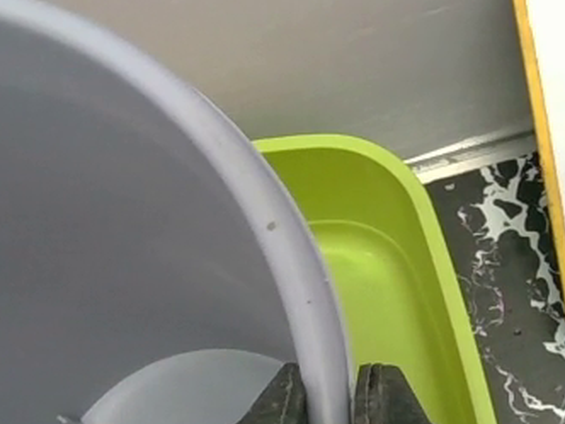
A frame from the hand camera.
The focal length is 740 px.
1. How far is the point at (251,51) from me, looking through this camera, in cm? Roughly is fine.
38
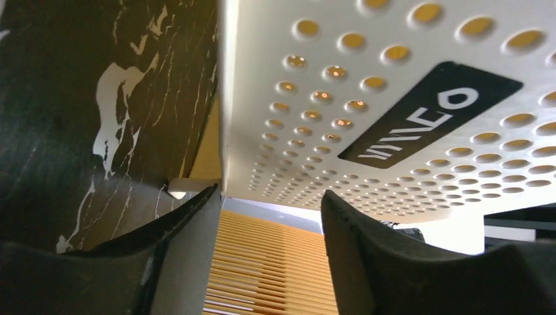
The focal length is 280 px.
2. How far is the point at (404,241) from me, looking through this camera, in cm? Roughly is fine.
8
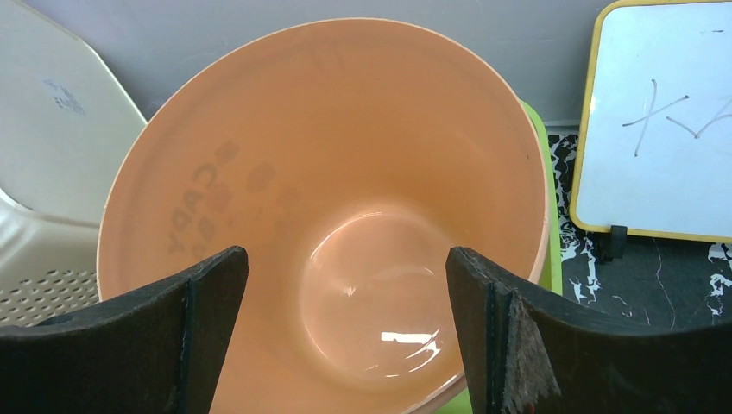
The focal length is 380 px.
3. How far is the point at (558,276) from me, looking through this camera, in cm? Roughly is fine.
31
